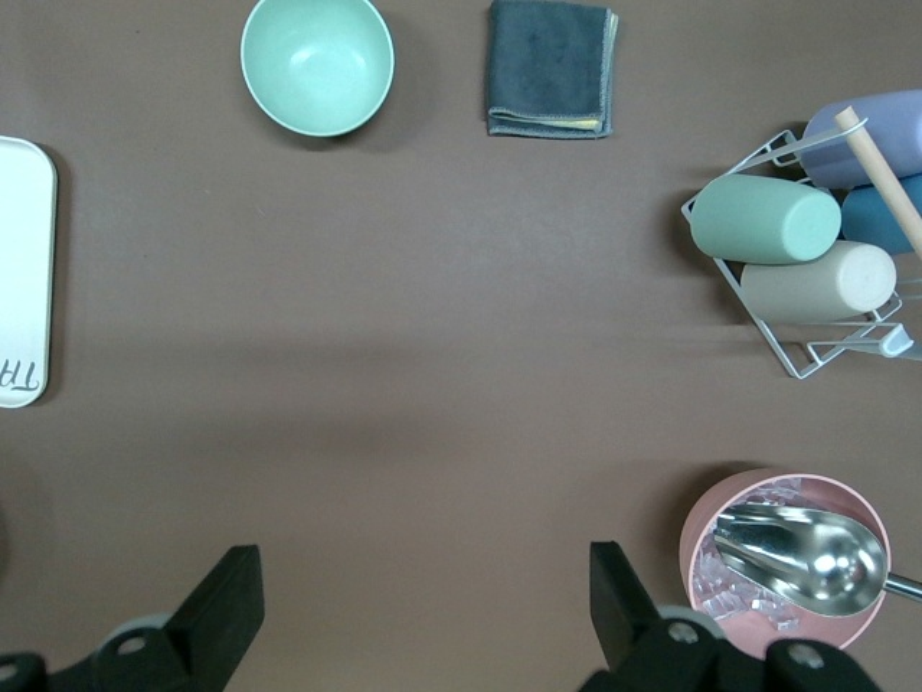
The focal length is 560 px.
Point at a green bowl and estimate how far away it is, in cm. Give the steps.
Pixel: (314, 56)
Opposite edges: (242, 68), (392, 68)
Apparent size = 392 − 242 = 150 px
Physical size ≈ 13.5 cm
Distance from the camera = focal length × physical size ÷ apparent size = 560 × 13.5 ÷ 150 = 50.4 cm
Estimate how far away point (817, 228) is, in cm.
42.3
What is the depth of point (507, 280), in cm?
57.4
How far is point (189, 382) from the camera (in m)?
0.576
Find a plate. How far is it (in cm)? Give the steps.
Pixel: (26, 169)
Opposite edges: (28, 142), (28, 404)
Apparent size = 404 − 142 = 262 px
Physical size ≈ 26.1 cm
Distance from the camera = focal length × physical size ÷ apparent size = 560 × 26.1 ÷ 262 = 55.8 cm
